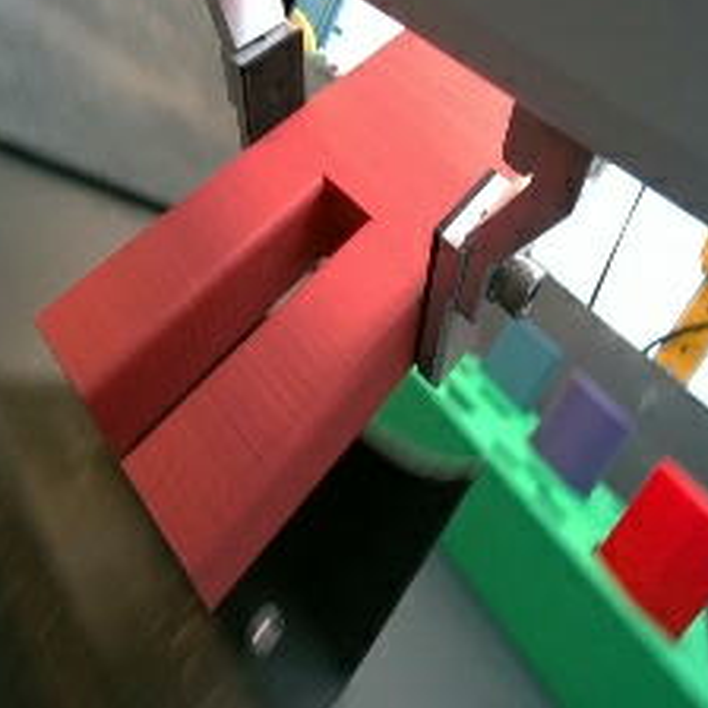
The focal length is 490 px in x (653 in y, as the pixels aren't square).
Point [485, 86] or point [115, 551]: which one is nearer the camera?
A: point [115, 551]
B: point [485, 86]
A

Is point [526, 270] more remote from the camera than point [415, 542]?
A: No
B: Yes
A

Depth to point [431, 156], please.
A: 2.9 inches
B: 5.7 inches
B

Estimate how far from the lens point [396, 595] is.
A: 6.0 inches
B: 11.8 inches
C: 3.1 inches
A

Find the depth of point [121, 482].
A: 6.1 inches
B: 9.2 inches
A

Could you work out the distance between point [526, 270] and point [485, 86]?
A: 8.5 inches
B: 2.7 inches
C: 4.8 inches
B

